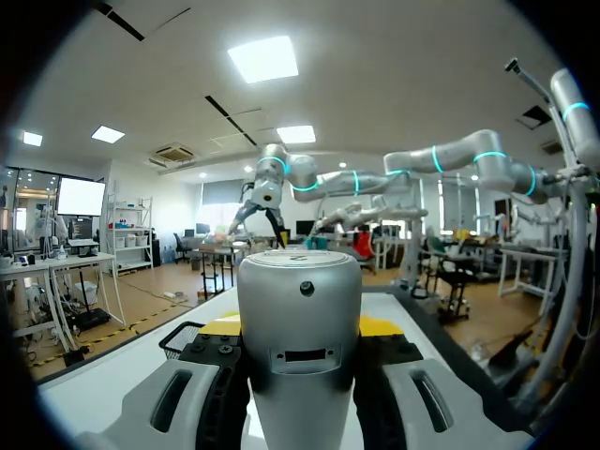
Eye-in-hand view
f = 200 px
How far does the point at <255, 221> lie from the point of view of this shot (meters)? The camera is 4.89 m from the point at <255, 221>.
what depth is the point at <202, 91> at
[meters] About 1.72 m from the camera.
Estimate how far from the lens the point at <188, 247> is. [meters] That's 4.75 m.
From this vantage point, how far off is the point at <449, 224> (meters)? 3.92 m, roughly.
